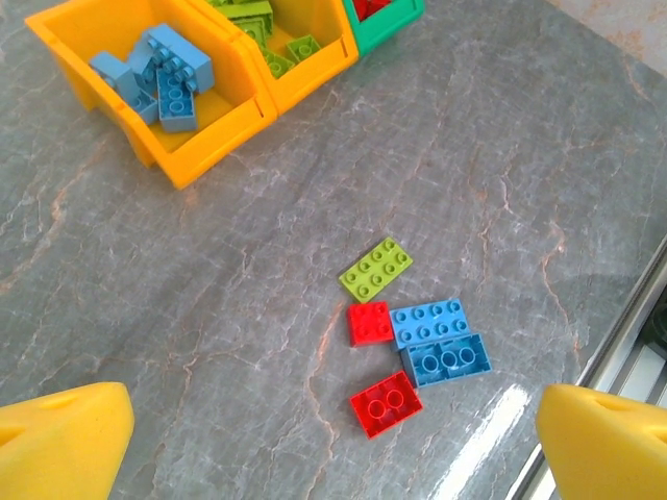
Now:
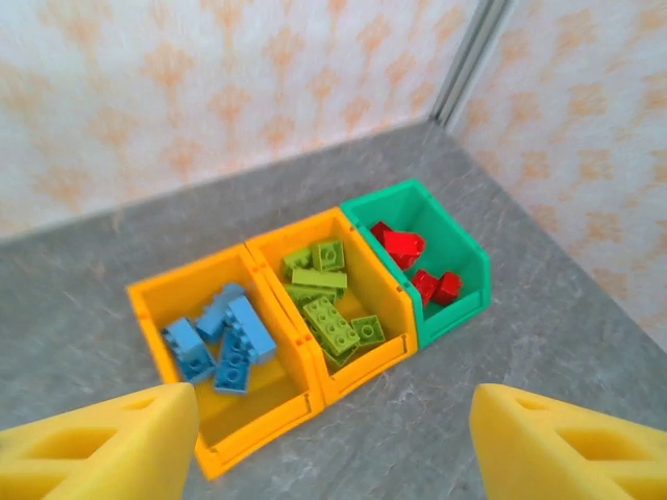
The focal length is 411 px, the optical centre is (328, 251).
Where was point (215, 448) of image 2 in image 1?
[175, 153]
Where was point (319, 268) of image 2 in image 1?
[239, 3]
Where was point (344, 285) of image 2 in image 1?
[269, 11]
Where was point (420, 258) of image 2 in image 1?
out of view
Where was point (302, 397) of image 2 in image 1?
[251, 102]
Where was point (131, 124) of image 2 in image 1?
out of view
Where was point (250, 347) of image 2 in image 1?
[184, 65]
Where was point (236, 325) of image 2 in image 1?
[164, 54]
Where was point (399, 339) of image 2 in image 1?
[337, 42]
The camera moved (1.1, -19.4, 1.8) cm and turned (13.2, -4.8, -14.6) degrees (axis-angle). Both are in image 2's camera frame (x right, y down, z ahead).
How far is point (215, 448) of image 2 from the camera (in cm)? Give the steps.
In image 1: (175, 153)
Lens distortion: small
Without the rotation = (175, 153) rotated by (-13.2, 4.8, 14.6) degrees = (234, 221)
Disparity in y = 221 - 448 = -227 px
Pixels from centre = 221 - 251 = -30 px
Depth = (focal length * move down - pixels from centre * move ahead) / disparity = (411 * (-19.4) - (-30) * 1.8) / (-227) = (-7973.4 - (-54)) / (-227) = -7919.4 / (-227) = 34.9 cm
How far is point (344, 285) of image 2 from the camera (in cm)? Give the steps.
In image 1: (269, 11)
Lens distortion: small
Without the rotation = (269, 11) rotated by (-13.2, 4.8, 14.6) degrees = (352, 122)
Disparity in y = 122 - 285 = -163 px
Pixels from centre = 122 - 251 = -129 px
Depth = (focal length * move down - pixels from centre * move ahead) / disparity = (411 * (-19.4) - (-129) * 1.8) / (-163) = (-7973.4 - (-232.2)) / (-163) = -7741.2 / (-163) = 47.5 cm
